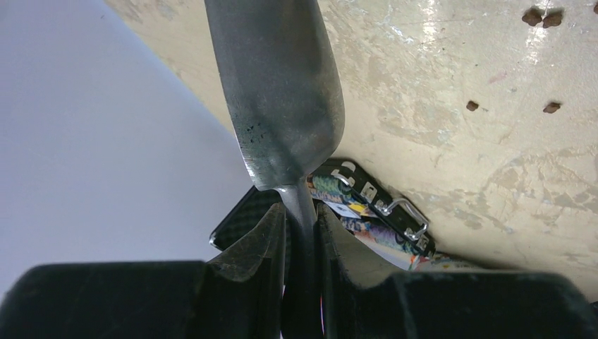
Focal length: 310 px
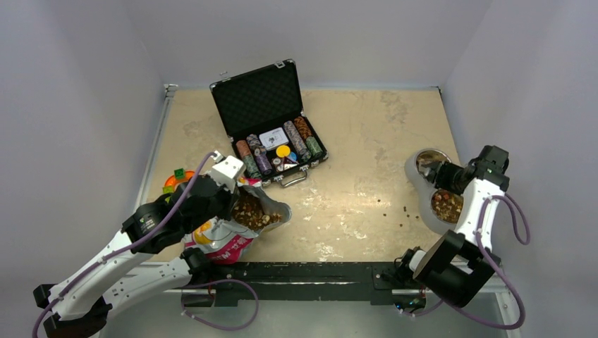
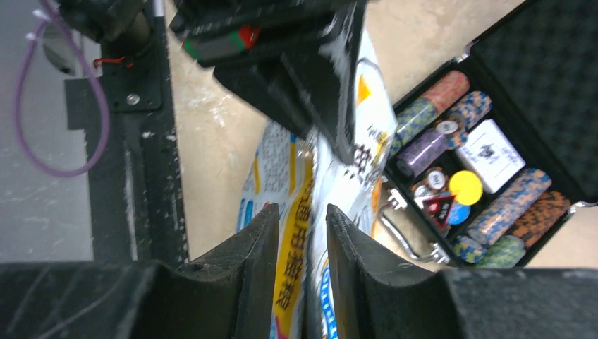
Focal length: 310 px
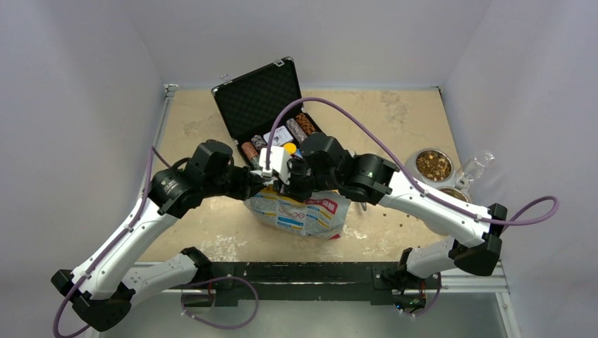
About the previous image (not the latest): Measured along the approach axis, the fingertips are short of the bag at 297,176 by 6 cm.
